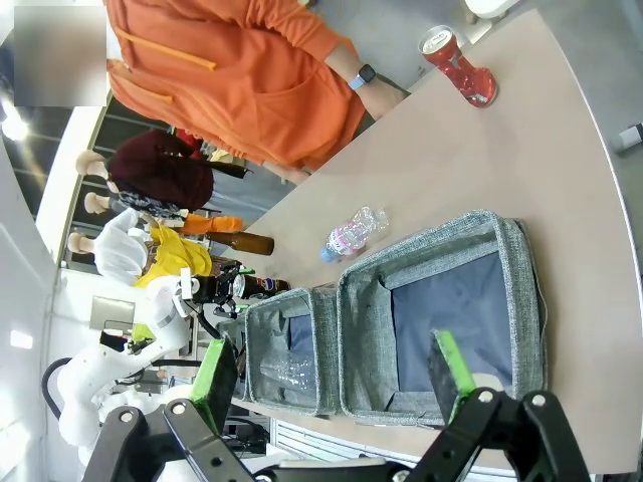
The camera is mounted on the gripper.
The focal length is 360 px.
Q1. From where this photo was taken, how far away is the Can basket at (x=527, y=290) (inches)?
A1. 12.5 inches

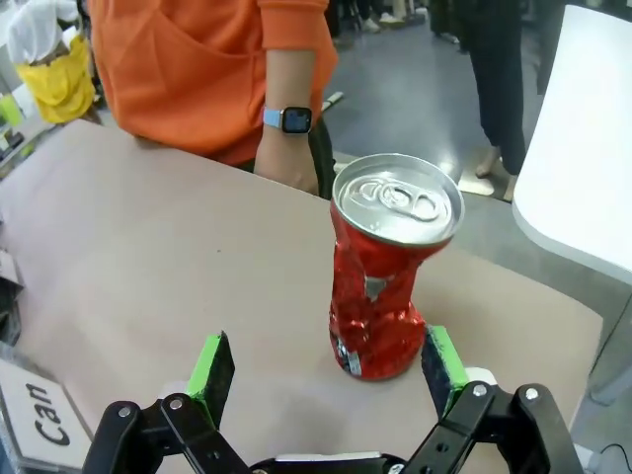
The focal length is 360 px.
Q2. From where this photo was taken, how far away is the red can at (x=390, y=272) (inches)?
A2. 5.1 inches

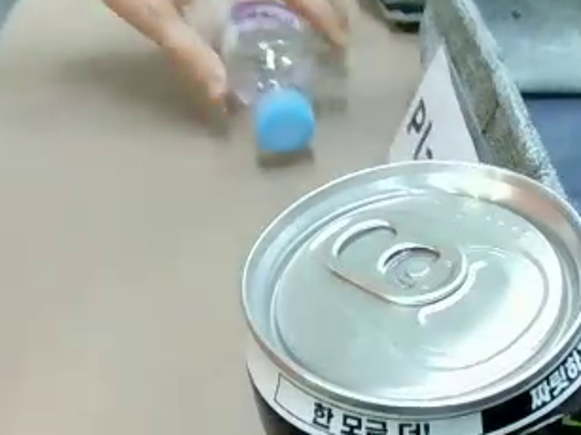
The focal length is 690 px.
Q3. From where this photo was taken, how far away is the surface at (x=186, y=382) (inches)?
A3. 11.4 inches

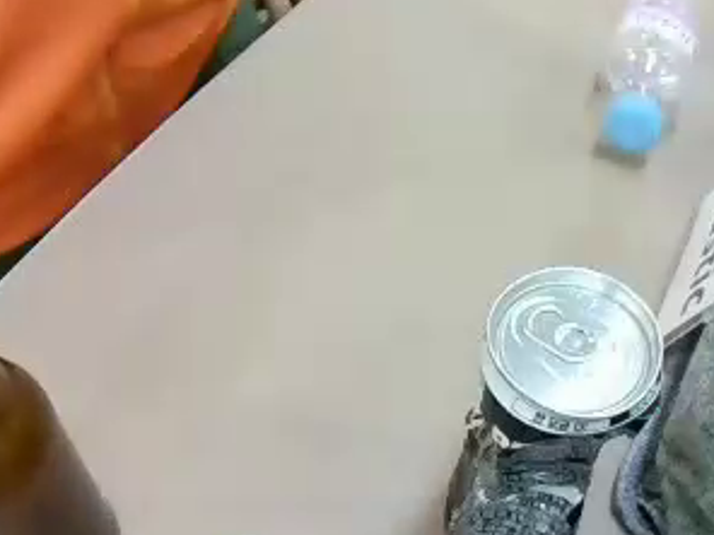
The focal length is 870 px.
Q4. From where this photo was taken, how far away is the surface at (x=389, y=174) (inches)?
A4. 18.8 inches

